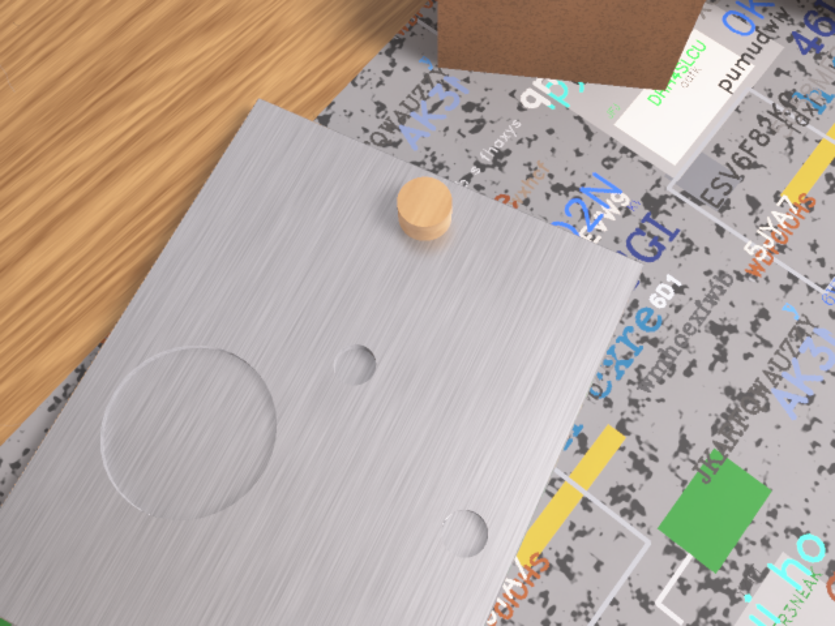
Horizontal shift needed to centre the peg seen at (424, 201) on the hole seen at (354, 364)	5.6 centimetres
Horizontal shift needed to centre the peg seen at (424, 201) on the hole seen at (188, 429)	10.2 centimetres
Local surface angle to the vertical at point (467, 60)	0°
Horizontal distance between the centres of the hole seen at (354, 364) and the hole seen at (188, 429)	5.5 centimetres
